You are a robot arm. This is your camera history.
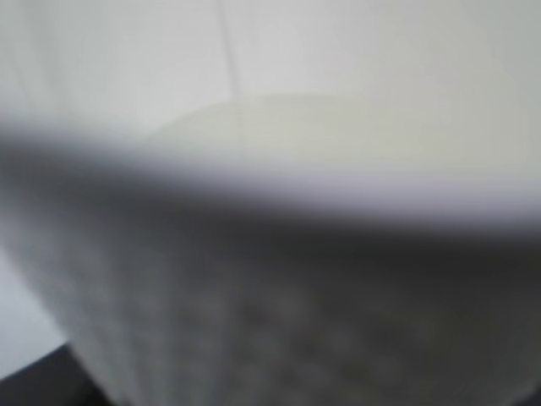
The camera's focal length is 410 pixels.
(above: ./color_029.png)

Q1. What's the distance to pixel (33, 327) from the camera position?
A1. 22.2 centimetres.

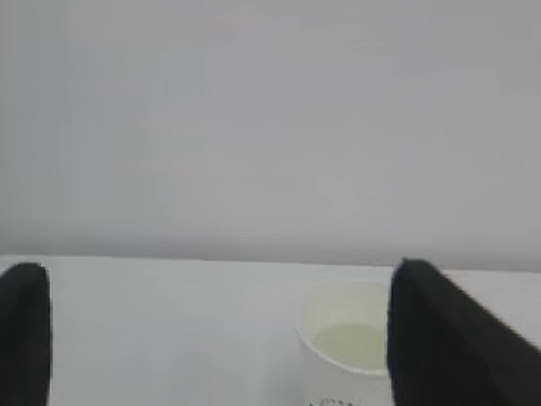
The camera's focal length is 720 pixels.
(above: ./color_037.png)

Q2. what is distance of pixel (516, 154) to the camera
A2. 66.4 centimetres.

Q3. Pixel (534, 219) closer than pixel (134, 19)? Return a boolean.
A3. False

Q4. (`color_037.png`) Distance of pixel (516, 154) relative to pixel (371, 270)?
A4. 16.6 centimetres.

